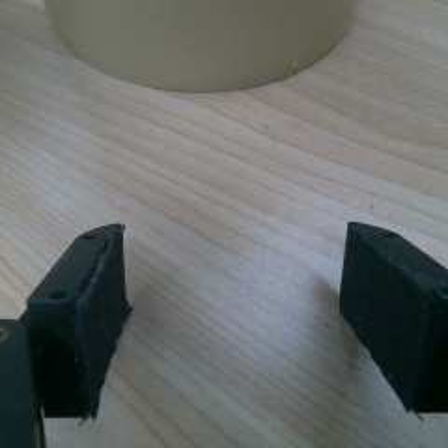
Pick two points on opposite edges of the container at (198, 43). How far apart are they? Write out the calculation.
Actual span ≈ 10.5 cm
Opposite edges: (66, 46), (335, 46)
Span in the image = 335 − 66 = 269 px
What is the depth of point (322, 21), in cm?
14.3
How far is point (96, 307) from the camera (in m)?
0.069
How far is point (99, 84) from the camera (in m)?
0.151
